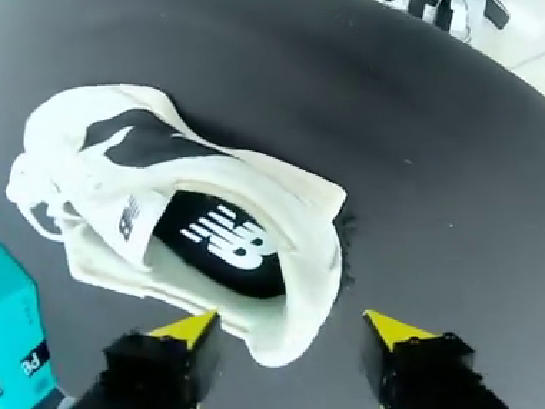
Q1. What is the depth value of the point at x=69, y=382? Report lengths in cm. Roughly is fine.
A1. 38

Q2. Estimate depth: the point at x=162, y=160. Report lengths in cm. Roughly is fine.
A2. 14

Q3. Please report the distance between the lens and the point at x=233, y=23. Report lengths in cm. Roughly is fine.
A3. 19

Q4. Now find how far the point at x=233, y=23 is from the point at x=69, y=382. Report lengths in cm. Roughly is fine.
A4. 60

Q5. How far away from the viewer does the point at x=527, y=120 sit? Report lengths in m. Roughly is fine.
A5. 0.16

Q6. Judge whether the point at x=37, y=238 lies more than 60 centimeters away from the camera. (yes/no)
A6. No.

